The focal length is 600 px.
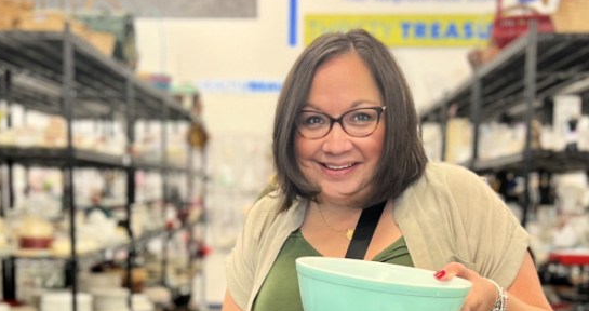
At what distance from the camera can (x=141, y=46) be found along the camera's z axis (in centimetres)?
670

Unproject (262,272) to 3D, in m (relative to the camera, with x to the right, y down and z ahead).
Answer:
(-0.06, 0.23, 1.16)

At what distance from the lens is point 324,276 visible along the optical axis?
81 centimetres

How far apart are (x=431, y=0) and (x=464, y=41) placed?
55cm

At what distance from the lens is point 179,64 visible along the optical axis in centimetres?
668

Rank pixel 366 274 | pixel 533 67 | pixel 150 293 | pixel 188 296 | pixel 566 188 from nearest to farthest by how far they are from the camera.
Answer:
pixel 366 274
pixel 533 67
pixel 566 188
pixel 150 293
pixel 188 296

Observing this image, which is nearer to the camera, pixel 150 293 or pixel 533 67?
pixel 533 67

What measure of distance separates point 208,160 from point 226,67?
40.3 inches

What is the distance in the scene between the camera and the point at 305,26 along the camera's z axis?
21.5 feet

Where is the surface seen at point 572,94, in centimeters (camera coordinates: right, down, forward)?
(210, -46, 442)

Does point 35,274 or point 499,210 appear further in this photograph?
point 35,274

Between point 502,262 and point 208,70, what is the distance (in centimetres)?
588

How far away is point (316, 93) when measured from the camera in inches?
42.4

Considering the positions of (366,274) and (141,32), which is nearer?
(366,274)

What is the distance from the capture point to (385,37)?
6.41 meters

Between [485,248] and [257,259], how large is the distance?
442 mm

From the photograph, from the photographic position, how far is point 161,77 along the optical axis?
4853 millimetres

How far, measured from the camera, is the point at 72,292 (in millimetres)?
2785

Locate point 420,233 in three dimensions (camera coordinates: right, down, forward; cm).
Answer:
(23, 14, 107)

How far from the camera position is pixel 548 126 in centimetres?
467

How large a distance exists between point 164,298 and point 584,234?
112 inches

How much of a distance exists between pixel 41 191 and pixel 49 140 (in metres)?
3.33

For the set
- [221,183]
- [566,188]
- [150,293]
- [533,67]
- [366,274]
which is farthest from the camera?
[221,183]
